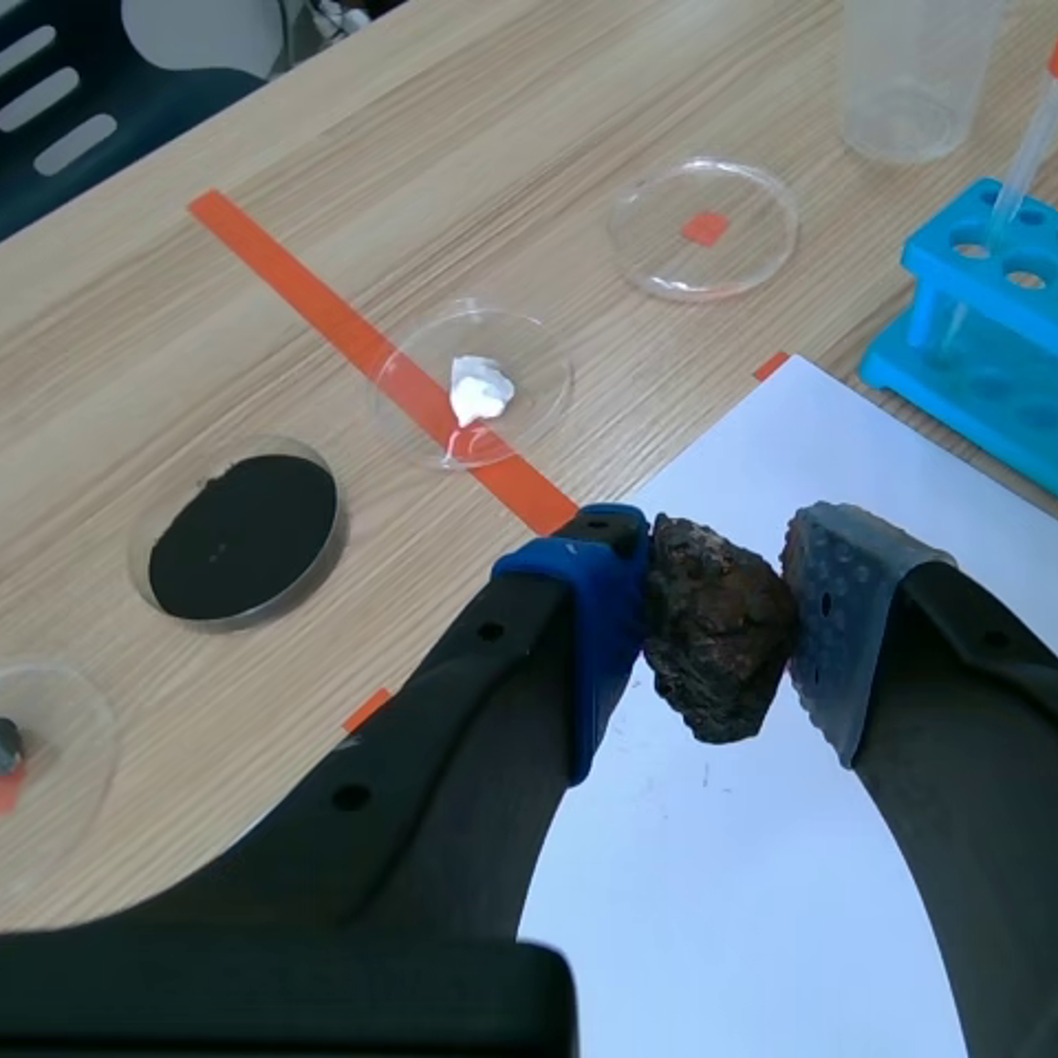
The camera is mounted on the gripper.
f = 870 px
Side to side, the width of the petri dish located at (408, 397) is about nine centimetres.
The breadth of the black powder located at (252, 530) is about eight centimetres.
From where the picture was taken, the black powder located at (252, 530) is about thirty-six centimetres away.
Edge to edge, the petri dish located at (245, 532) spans nine centimetres.
